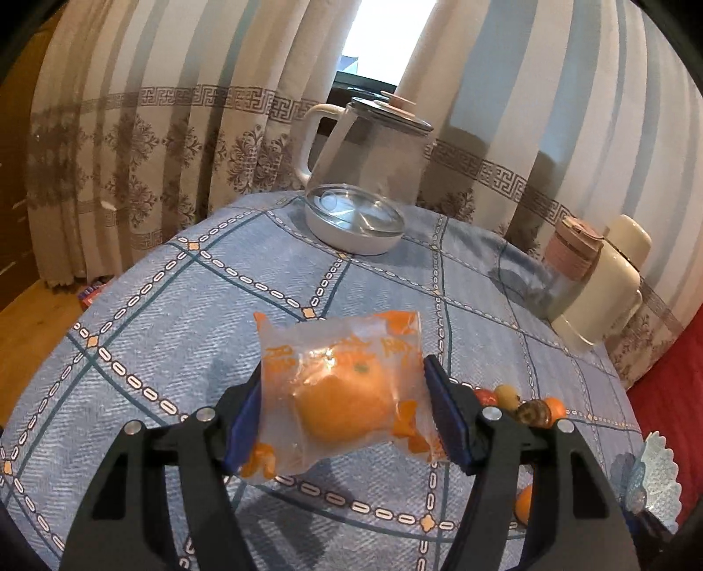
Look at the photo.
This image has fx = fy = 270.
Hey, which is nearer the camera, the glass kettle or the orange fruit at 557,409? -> The orange fruit
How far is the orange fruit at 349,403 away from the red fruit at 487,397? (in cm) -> About 16.2 cm
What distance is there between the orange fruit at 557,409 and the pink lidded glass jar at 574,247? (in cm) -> About 25.6 cm
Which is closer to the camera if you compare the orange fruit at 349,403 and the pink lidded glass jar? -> The orange fruit
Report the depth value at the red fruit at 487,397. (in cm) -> About 18.9 cm
